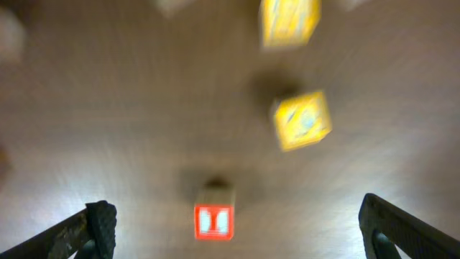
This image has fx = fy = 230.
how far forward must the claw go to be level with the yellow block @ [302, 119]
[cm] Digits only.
8.3
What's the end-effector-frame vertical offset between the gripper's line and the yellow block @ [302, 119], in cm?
0.5 up
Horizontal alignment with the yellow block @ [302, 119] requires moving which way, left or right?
right
